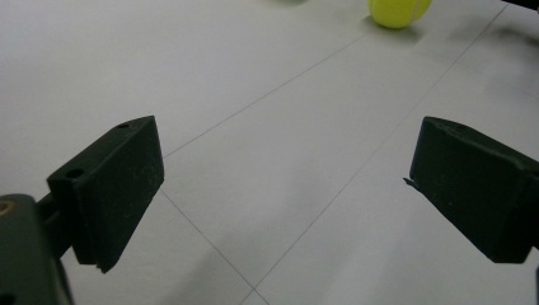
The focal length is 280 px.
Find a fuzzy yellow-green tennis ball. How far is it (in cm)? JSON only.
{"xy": [395, 13], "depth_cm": 29.1}
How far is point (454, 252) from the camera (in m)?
0.15
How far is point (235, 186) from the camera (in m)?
0.16
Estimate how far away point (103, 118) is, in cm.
18.1
